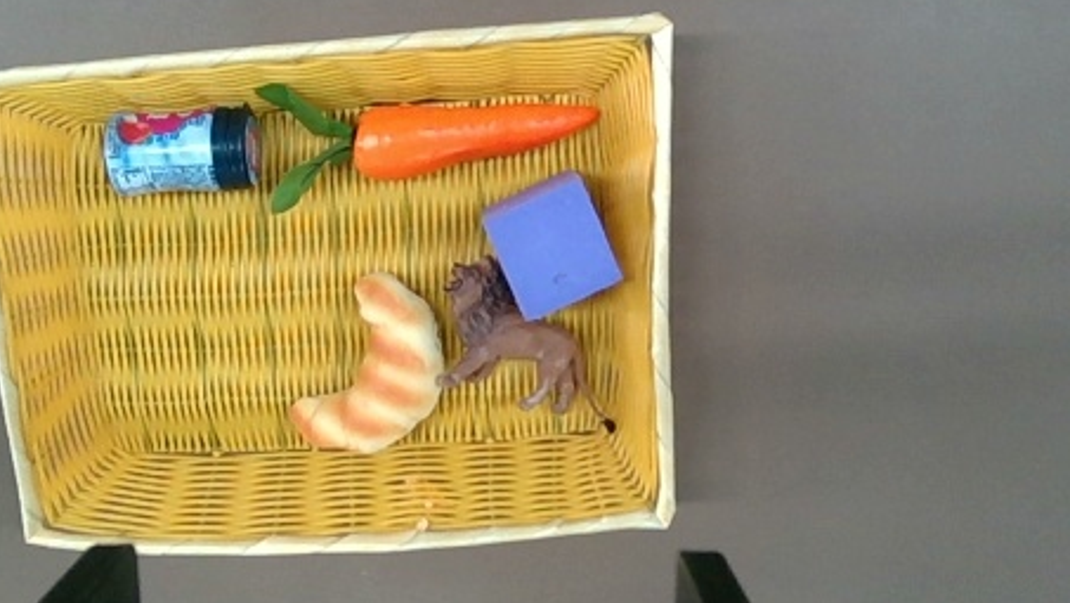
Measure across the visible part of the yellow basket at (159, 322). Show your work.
True span ≈ 28.8 cm
Opposite edges: (307, 43), (346, 550)
Span in the image = sqrt((346 - 307)^2 + (550 - 43)^2) = 508 px
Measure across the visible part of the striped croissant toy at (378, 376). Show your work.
True span ≈ 10.6 cm
Opposite edges: (341, 448), (420, 298)
Span in the image = sqrt((420 - 341)^2 + (448 - 298)^2) = 170 px
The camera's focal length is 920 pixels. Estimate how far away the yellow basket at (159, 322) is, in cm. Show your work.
Distance = focal length * true span / span in the image = 920 * 28.8 / 508 = 52.2 cm
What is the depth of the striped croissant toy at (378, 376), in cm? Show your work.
Distance = focal length * true span / span in the image = 920 * 10.6 / 170 = 57.4 cm
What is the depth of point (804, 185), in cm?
55.2
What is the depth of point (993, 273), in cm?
55.8
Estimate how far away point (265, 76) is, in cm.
49.8
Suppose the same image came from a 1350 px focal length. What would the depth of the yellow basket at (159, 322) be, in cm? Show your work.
Distance = focal length * true span / span in the image = 1350 * 28.8 / 508 = 76.5 cm
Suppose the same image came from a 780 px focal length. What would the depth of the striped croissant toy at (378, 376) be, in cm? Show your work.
Distance = focal length * true span / span in the image = 780 * 10.6 / 170 = 48.6 cm
